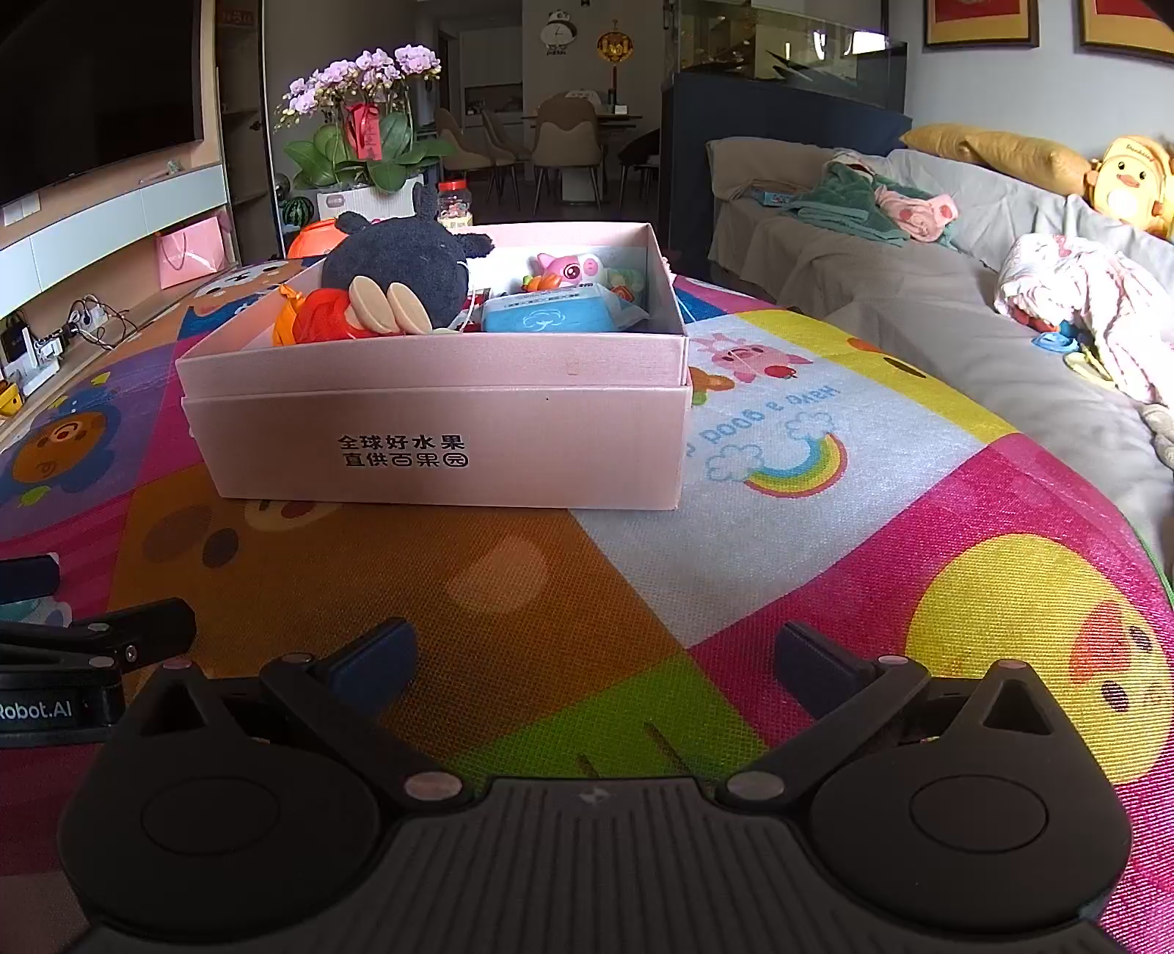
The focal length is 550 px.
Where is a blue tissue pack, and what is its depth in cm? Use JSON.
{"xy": [558, 316], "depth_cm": 22.9}
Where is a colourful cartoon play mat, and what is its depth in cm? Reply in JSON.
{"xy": [844, 514], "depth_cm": 19.3}
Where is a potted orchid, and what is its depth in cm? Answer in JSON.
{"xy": [364, 140], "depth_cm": 91.4}
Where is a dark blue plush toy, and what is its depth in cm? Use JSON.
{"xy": [404, 265], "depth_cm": 23.8}
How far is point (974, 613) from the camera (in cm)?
15.1
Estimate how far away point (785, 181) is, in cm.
149.9
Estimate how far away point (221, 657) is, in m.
0.14
